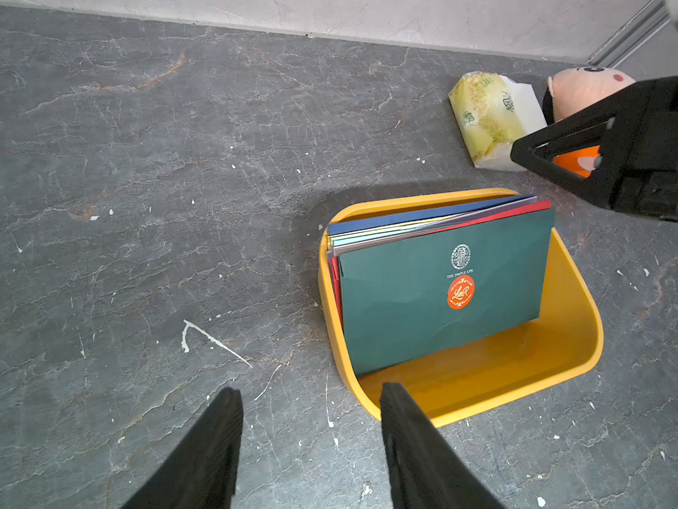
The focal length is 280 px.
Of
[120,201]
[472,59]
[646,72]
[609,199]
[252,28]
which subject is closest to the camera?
[609,199]

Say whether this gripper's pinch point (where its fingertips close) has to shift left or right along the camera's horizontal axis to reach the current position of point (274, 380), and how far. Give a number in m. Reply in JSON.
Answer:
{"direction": "left", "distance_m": 0.046}

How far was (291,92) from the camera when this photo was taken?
14.22 inches

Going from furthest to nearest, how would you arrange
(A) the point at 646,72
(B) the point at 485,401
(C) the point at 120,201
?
(A) the point at 646,72
(C) the point at 120,201
(B) the point at 485,401

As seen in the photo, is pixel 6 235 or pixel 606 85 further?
pixel 606 85

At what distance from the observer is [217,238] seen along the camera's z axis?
0.879 feet

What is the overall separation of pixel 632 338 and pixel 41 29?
30.37 inches

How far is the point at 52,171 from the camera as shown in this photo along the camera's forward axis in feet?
0.799

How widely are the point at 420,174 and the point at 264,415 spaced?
306 millimetres

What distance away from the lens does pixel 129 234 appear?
0.804 feet

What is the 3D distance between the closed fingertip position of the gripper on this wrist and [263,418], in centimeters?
16.1

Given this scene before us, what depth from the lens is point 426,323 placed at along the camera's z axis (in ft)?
0.845

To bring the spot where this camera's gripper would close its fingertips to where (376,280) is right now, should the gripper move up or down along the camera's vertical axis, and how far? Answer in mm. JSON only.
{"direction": "up", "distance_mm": 29}

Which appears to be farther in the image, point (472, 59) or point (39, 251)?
point (472, 59)

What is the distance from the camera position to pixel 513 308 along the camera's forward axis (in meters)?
0.297

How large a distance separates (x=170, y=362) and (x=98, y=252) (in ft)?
0.373

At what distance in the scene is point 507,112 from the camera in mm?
388

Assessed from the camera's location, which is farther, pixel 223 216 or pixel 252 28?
pixel 252 28

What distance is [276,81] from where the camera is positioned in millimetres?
361

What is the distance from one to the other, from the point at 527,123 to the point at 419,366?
32.9 centimetres

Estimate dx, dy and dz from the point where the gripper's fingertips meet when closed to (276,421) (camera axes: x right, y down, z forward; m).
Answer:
(-0.042, 0.079, 0.134)

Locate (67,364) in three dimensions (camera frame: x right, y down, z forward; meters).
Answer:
(-0.209, 0.080, 0.201)

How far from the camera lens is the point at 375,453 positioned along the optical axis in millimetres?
246

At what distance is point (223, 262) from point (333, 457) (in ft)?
0.596

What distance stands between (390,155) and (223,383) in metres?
0.304

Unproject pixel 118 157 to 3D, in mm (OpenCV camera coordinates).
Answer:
(-226, -93, 267)

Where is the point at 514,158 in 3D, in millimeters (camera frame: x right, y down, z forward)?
(139, -73, 242)
